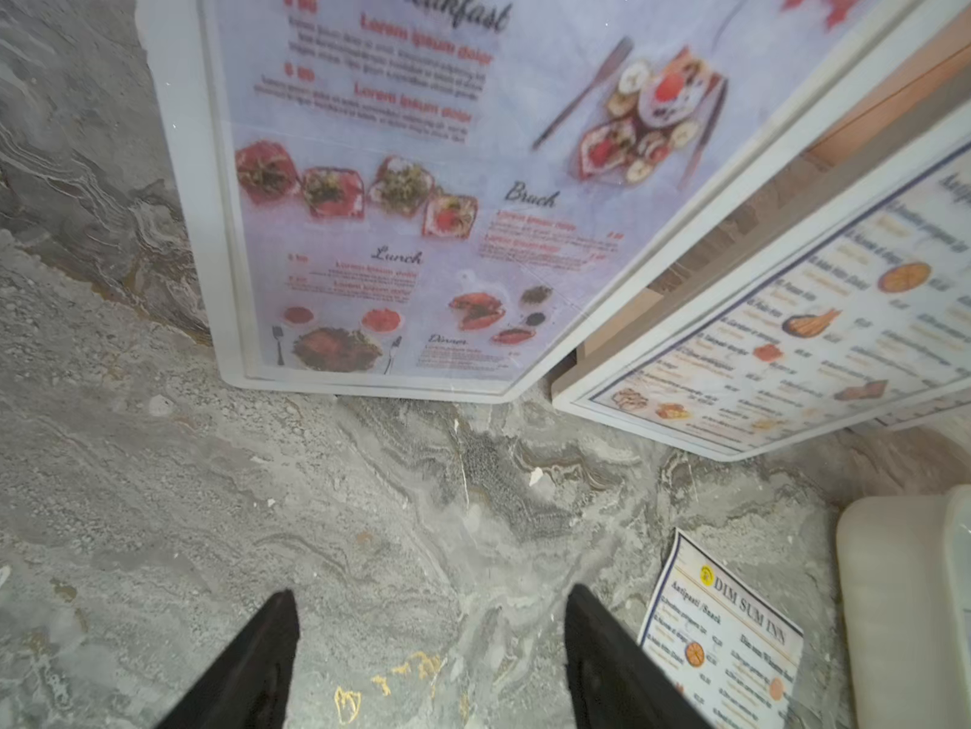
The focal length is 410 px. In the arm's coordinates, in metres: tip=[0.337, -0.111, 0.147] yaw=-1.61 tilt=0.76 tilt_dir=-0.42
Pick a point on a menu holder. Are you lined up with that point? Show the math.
Menu holder: pixel (854, 312)
Going straight down, the gripper lands at: (346, 531)
Error right in the picture: about 0.194 m
Error up in the picture: about 0.091 m
Picture right, in the arm's axes = (cos(yaw), sin(yaw)) = (cos(-1.61), sin(-1.61)) = (-0.039, -0.999)
Picture up, in the arm's axes = (-sin(yaw), cos(yaw)) = (0.999, -0.039)
Move = error right * picture right + error up * picture up = 0.194 * (-0.039, -0.999) + 0.091 * (0.999, -0.039) = (0.083, -0.197) m
Target = tip + move = (0.337, -0.111) + (0.083, -0.197) = (0.420, -0.308) m
Length of the move = sqrt(0.083^2 + (-0.197)^2) = 0.214 m
Lined up (within 0.02 m)? 0.214 >= 0.02, so no
